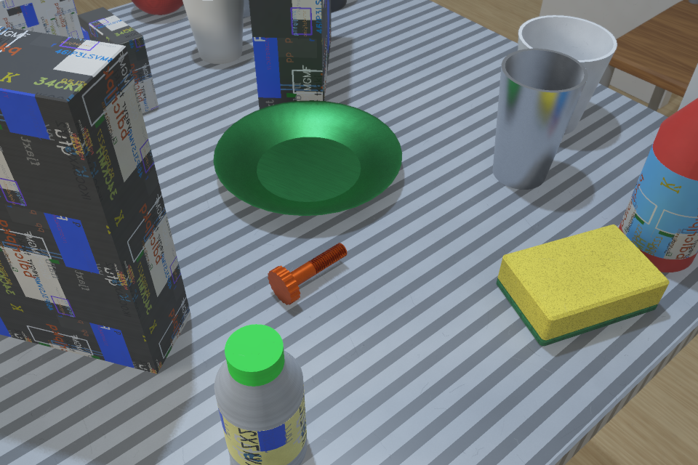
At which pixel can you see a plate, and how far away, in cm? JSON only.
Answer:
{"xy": [307, 158], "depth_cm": 61.5}

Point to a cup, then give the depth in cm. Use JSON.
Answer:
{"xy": [534, 113], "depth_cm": 52.9}

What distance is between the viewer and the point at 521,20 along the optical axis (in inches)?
102.60

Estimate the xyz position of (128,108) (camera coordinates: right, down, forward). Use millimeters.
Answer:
(-116, -65, 349)

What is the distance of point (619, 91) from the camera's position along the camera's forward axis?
2246 mm

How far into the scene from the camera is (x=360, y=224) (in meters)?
0.558

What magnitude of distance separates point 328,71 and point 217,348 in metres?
0.380

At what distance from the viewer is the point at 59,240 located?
1.223 feet

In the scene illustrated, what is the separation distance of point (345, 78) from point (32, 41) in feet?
1.393

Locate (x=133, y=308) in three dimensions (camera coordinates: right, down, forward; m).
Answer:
(-0.130, 0.046, 0.401)

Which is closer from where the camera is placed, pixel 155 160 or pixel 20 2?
pixel 155 160

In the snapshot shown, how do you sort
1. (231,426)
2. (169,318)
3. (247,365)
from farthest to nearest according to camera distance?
(169,318), (231,426), (247,365)

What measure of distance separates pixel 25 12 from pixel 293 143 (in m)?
0.331

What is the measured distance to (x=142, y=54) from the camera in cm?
63.3

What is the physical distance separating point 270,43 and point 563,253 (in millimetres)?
331

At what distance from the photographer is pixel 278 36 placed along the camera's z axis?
61.8cm

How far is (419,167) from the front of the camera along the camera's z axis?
614mm

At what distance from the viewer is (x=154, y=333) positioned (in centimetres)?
43.2
